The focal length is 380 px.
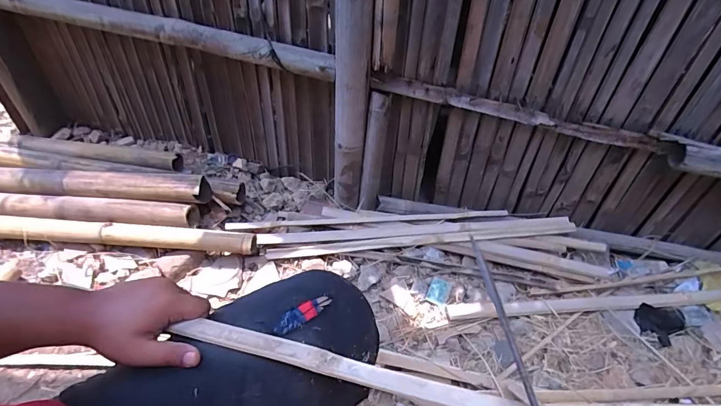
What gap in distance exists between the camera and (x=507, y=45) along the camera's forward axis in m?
0.829

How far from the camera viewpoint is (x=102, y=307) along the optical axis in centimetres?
38.2

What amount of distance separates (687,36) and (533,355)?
0.732 metres

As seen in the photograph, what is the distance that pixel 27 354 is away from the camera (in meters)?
0.766

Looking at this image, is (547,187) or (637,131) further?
(547,187)

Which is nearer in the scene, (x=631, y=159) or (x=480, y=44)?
(x=480, y=44)

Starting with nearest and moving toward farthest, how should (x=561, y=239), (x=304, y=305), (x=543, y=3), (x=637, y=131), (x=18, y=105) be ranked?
1. (x=304, y=305)
2. (x=543, y=3)
3. (x=637, y=131)
4. (x=561, y=239)
5. (x=18, y=105)

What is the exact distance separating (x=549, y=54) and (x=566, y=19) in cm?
7.2

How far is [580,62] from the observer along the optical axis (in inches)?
32.55

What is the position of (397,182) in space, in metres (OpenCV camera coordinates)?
(0.101, -0.055, 1.051)

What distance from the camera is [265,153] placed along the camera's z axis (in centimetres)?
122.6

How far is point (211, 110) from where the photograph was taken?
3.675ft

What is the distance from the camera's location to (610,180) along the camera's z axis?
992 millimetres

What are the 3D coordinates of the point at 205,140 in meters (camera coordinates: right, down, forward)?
(-0.494, -0.199, 1.220)

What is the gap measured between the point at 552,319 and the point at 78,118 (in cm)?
150.4

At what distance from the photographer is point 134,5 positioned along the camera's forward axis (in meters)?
0.932

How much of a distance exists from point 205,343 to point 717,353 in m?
1.090

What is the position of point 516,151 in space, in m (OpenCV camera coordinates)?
(0.396, -0.131, 0.970)

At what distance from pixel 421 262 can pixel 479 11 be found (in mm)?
580

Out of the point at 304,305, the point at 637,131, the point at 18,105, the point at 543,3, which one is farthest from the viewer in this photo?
the point at 18,105

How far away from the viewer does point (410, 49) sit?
87.1 cm

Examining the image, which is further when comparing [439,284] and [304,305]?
[439,284]

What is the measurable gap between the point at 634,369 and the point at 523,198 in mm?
452
